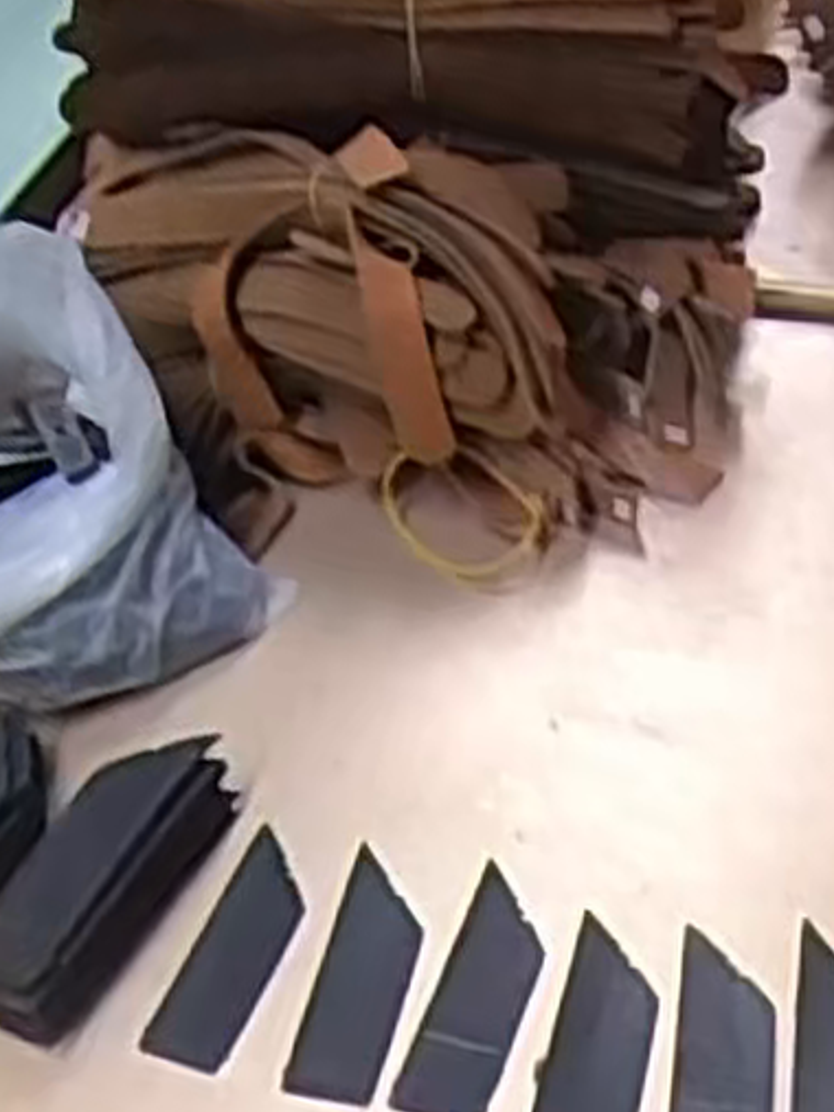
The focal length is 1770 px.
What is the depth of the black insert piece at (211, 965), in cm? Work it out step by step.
Edges: (273, 833), (150, 1056)
Real size ≈ 6.5 cm
Size in pixels = sqrt((273 - 150)^2 + (1056 - 833)^2) = 255 px
Distance from the camera = focal length * real size / size in pixels = 1770 * 6.5 / 255 = 45.1 cm
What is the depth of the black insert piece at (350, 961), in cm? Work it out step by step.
Edges: (378, 860), (299, 1096)
Real size ≈ 6.2 cm
Size in pixels = sqrt((378 - 299)^2 + (1096 - 860)^2) = 249 px
Distance from the camera = focal length * real size / size in pixels = 1770 * 6.2 / 249 = 44.1 cm
